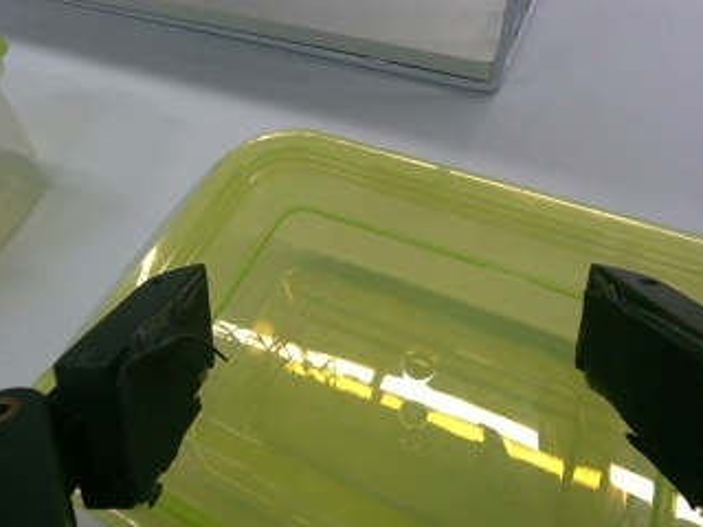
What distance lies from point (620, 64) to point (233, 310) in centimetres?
21.3

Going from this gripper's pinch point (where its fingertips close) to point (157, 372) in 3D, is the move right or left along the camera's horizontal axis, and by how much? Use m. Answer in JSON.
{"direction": "left", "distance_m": 0.039}

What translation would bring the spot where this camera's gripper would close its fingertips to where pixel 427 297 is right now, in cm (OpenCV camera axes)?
(1.8, 0.6, 5.8)

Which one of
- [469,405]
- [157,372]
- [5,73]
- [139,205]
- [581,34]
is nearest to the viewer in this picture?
[157,372]

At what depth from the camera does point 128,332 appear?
0.237ft

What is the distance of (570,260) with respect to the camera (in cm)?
17.4

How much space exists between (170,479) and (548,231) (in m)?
0.156

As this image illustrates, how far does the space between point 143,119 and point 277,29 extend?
8.2 centimetres

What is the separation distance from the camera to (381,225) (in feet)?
0.619

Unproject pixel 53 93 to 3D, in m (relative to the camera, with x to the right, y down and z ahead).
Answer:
(-0.157, -0.090, 0.250)

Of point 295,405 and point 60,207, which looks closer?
point 295,405

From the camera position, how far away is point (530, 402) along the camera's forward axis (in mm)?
148

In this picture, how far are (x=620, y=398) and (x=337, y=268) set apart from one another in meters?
0.111

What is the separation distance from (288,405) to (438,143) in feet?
0.417

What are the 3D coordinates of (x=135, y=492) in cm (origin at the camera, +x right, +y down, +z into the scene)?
(-3.1, 3.3, 6.8)

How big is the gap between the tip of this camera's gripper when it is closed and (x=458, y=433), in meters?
0.061

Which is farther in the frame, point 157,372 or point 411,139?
point 411,139

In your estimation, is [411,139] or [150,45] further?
[150,45]

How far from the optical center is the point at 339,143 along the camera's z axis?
0.213m

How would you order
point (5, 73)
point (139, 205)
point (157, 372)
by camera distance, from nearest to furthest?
point (157, 372)
point (139, 205)
point (5, 73)

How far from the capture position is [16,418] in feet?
0.201

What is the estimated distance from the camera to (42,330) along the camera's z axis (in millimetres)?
176

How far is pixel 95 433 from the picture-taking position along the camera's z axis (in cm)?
6.6

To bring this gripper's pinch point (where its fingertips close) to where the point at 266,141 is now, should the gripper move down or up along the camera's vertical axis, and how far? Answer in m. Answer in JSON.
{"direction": "up", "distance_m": 0.062}

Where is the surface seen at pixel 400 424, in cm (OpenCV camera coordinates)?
(1.5, 5.0, 14.8)

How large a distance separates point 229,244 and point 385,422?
91 mm

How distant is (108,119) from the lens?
0.236 meters
